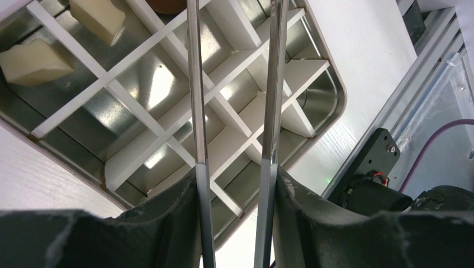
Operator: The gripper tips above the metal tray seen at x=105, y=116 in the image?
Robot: No.
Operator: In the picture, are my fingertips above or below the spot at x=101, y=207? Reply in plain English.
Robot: The fingertips appear above the spot at x=101, y=207 in the picture.
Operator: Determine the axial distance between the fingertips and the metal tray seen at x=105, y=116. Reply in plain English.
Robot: Looks like 4.2 cm.
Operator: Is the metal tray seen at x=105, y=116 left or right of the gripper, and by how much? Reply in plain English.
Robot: Should be 9.6 cm to the left.
